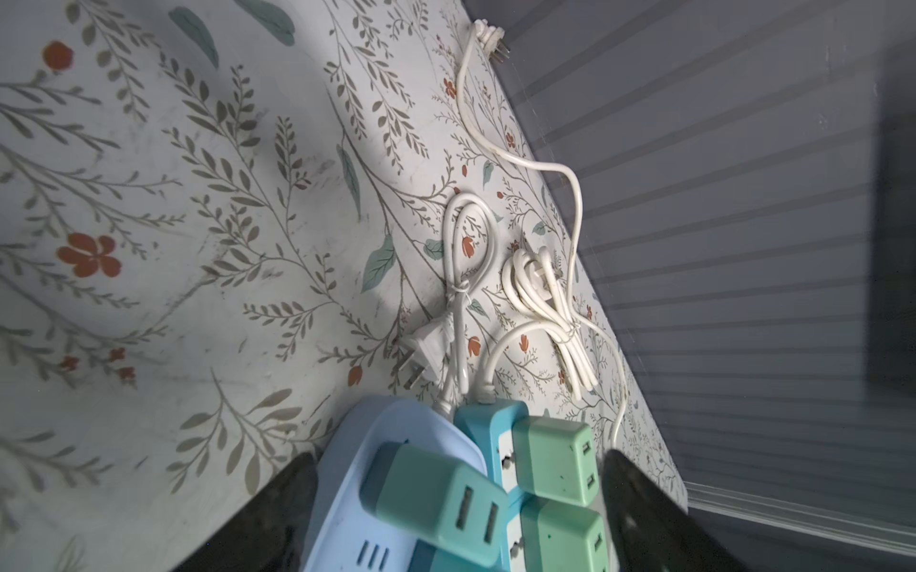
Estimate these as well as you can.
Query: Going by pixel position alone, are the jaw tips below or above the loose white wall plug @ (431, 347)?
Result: Below.
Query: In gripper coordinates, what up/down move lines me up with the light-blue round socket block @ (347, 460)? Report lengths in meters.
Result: Down 0.035 meters.
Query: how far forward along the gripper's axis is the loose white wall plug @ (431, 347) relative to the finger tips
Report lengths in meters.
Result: Approx. 0.095 meters.
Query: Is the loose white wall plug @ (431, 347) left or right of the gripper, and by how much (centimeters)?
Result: Left 1.4 centimeters.
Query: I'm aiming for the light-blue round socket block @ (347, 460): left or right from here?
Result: Left.
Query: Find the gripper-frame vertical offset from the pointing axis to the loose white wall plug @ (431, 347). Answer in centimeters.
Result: Down 2.9 centimeters.
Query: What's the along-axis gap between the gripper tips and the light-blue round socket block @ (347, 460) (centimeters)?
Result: Approx. 3.0 centimeters.
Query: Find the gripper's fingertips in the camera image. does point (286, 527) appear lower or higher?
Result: Lower.
